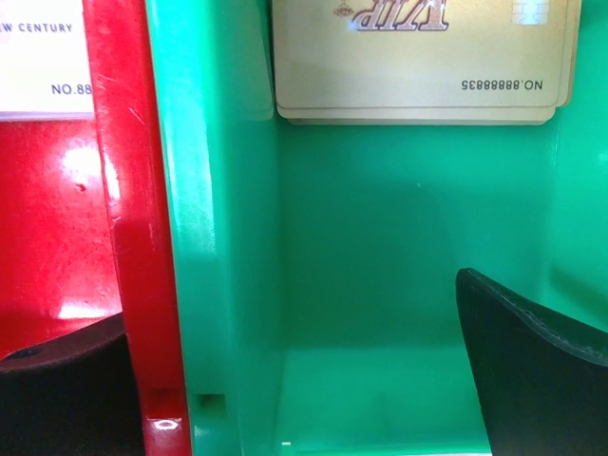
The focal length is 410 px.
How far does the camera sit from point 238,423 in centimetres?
8.7

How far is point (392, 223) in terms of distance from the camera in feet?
0.509

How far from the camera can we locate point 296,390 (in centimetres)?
14.8

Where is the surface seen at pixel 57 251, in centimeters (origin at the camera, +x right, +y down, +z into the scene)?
(-9.3, 0.9, 16.4)

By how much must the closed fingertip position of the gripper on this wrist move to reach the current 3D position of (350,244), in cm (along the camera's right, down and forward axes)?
(0.5, -1.1, 0.9)

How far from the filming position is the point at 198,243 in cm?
7.8

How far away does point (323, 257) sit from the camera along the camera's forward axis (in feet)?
0.523

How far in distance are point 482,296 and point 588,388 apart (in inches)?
2.14

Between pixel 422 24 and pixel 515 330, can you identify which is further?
pixel 422 24

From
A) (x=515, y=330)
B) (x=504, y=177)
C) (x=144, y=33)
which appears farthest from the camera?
(x=504, y=177)

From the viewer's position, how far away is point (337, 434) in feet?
0.420

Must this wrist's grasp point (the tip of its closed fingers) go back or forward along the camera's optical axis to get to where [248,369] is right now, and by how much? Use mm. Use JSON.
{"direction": "back", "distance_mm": 54}

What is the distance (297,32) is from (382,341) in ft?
0.384

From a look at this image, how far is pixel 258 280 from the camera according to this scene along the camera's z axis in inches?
4.36

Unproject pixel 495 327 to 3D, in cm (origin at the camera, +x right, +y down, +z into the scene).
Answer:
(5.2, 2.7, 10.7)

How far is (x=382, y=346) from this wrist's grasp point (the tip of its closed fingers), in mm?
39

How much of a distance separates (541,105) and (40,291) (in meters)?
0.193

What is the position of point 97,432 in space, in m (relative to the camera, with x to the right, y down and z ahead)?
(-0.037, 0.037, 0.077)

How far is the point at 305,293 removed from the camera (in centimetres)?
16.3

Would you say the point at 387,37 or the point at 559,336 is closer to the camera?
the point at 559,336

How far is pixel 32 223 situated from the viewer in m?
0.163

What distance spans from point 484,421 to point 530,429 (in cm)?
4.5

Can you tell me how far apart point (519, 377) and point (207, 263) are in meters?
0.076

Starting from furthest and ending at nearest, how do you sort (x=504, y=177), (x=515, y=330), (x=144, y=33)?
(x=504, y=177) > (x=515, y=330) > (x=144, y=33)

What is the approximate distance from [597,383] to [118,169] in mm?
90

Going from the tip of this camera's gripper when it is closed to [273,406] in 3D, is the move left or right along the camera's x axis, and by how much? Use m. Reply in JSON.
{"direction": "left", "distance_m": 0.022}

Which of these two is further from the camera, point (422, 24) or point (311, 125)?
point (311, 125)
